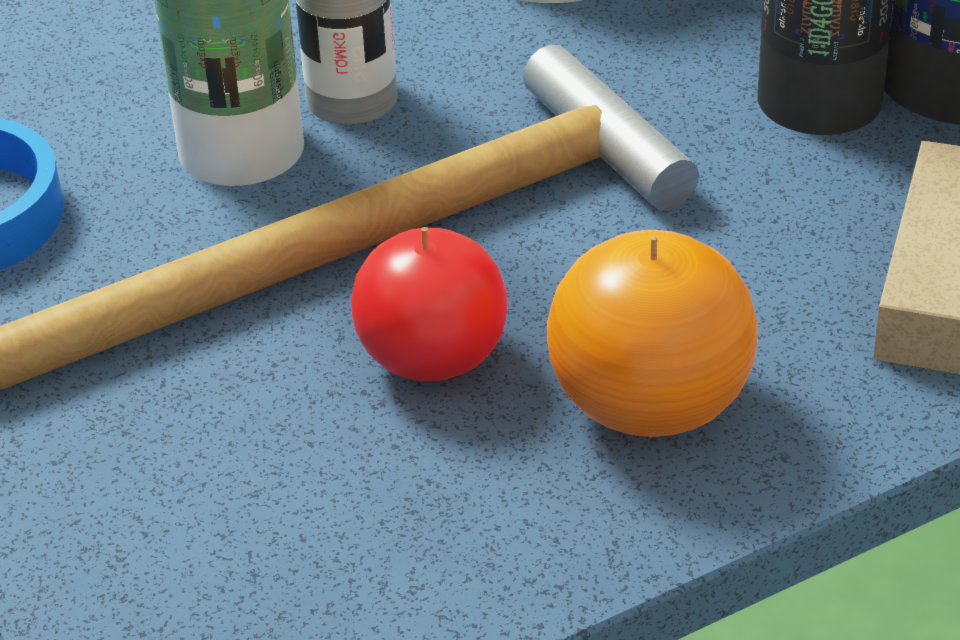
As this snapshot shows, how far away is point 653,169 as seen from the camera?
3.271 ft

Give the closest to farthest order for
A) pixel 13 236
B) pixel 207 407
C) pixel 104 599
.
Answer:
pixel 104 599
pixel 207 407
pixel 13 236

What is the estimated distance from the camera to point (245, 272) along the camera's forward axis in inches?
37.77

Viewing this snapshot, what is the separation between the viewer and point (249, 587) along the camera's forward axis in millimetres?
846

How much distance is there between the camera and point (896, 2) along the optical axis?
104.0 centimetres

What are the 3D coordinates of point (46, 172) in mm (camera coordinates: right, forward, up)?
(-197, 1010, 67)

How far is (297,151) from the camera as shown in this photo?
1.048 metres

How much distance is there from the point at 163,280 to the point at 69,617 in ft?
0.559

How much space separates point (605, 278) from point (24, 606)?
0.255 meters

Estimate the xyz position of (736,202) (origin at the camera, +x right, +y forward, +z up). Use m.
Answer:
(0.117, 1.014, 0.054)

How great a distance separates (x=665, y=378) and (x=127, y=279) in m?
0.246

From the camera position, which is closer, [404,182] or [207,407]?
[207,407]

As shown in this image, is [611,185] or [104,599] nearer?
[104,599]

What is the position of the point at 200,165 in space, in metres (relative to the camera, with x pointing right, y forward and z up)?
(-0.130, 1.035, 0.072)

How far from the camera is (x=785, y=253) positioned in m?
0.986

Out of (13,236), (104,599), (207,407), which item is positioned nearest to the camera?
(104,599)

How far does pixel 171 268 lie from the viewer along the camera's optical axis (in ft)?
3.125

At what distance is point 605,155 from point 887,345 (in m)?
0.173

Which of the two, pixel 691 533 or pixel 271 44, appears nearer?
pixel 691 533

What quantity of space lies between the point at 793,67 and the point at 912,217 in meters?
0.115

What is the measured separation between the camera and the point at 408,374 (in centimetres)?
91.0

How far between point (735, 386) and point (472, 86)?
281mm

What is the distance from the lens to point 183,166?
1049 mm
